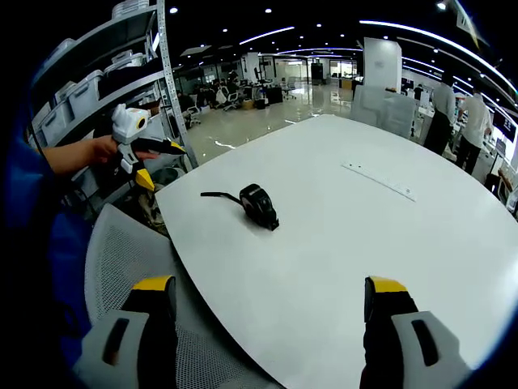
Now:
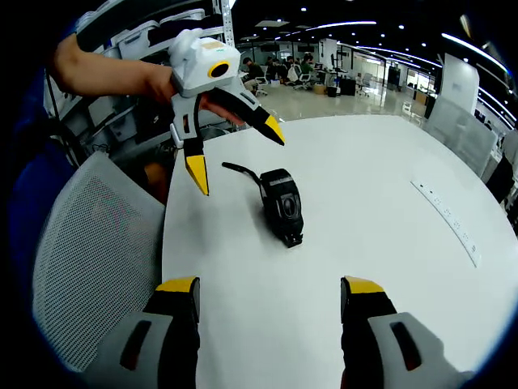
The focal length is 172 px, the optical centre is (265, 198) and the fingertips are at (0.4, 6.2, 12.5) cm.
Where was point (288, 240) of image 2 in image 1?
[270, 226]
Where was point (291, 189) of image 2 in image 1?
[263, 193]
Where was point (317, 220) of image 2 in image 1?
[288, 211]
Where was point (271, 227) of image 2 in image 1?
[256, 222]
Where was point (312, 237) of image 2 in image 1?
[286, 221]
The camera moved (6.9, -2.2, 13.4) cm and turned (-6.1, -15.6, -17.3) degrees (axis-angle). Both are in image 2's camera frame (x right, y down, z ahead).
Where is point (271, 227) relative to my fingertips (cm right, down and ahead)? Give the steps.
In image 1: (256, 222)
Lens distortion: small
With the camera's turn undone = (256, 222) rotated by (6.1, 15.6, 17.3) degrees = (299, 207)
Shift in x = 299 − 271 = 28 px
Pixels from centre = 299 − 265 = 34 px
Depth = (focal length × move right − pixels from centre × move ahead) ÷ shift = (172 × 6.9 − 34 × 13.4) ÷ 28 = (1186.8 − 455.6) ÷ 28 = 731.2 ÷ 28 = 26.1 cm
Right of the camera = (x − centre x) × depth ÷ focal length = (271 − 265) × 26.1 ÷ 172 = 0.9 cm
Down from the camera = (y − centre y) × depth ÷ focal length = (227 − 198) × 26.1 ÷ 172 = 4.4 cm
Offset = (right, down, depth) − fingertips = (0.9, 4.4, 26.1) − (0.4, 6.2, 12.5) = (0.5, -1.8, 13.6) cm
Between the fingers? no
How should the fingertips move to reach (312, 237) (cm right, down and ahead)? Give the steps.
In image 1: (286, 221)
Lens distortion: too large to triangulate
Depth ≈ 25.4 cm
Right of the camera ≈ 7.3 cm
Down from the camera ≈ 6.0 cm
Offset = (right, down, depth) − fingertips = (7.3, 6.0, 25.4) − (0.4, 6.2, 12.5) = (6.9, -0.2, 12.9) cm
Between the fingers? no
